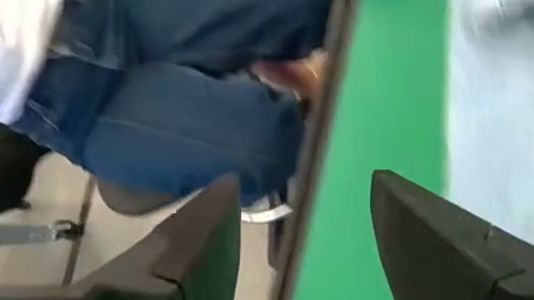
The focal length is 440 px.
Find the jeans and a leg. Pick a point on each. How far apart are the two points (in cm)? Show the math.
Jeans: pixel (141, 107), depth ≈ 59.3 cm
Leg: pixel (189, 126), depth ≈ 57.6 cm
Gap in the image plane ≈ 7.2 cm
Depth gap = 59.3 - 57.6 = 1.7 cm
Straight-line distance = √(gap in the image plane² + depth gap²) = √(7.2² + 1.7²) = 7.4 cm
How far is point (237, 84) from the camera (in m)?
0.58
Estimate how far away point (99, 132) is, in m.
0.59
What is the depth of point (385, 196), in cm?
9.0
